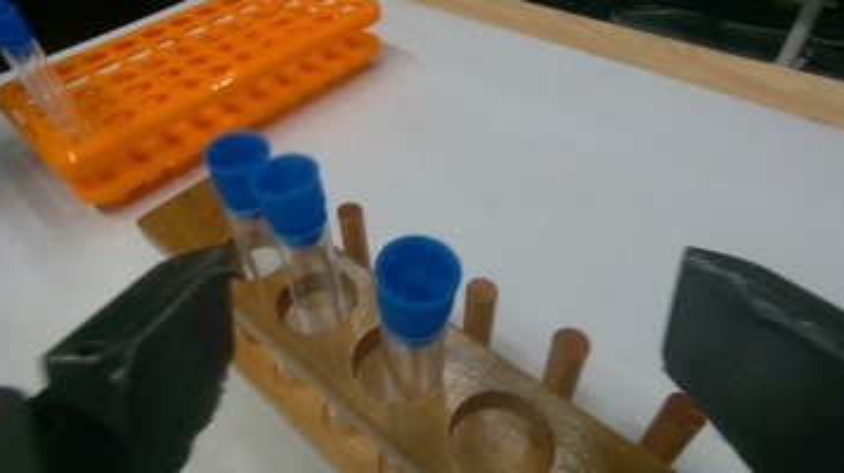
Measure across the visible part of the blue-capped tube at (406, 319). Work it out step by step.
True size ~ 1.3 cm
Edge pixels: (381, 319), (448, 319)
Apparent size = 448 - 381 = 67 px
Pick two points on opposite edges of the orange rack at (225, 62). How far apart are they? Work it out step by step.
True size ~ 23.5 cm
Edge pixels: (38, 152), (377, 11)
Apparent size = sqrt((377 - 38)**2 + (152 - 11)**2) = 367 px
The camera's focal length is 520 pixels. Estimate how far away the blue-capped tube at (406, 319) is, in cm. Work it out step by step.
Depth = focal length * true size / apparent size = 520 * 1.3 / 67 = 10.1 cm
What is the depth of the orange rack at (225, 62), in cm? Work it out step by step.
Depth = focal length * true size / apparent size = 520 * 23.5 / 367 = 33.3 cm
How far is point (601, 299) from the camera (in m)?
0.238
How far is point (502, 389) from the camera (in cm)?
12.1
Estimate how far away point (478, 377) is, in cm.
12.3
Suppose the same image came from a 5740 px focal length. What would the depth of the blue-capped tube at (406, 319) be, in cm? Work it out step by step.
Depth = focal length * true size / apparent size = 5740 * 1.3 / 67 = 111.4 cm
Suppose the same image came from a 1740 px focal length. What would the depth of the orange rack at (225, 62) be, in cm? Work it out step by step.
Depth = focal length * true size / apparent size = 1740 * 23.5 / 367 = 111.4 cm
